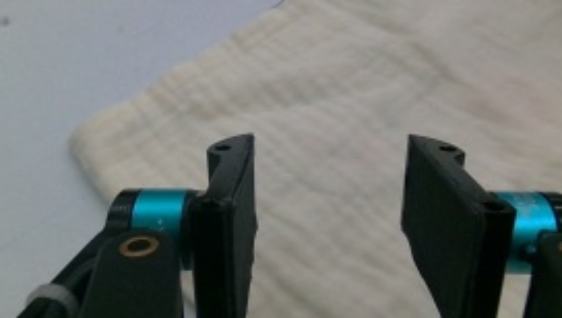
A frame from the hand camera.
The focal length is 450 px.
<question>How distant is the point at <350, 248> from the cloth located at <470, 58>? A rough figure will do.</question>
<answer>approximately 5 in</answer>
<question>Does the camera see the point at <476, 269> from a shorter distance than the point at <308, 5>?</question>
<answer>yes</answer>
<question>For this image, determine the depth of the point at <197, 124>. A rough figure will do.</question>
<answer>approximately 8 in</answer>
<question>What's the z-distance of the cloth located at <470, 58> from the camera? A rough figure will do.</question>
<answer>approximately 9 in</answer>
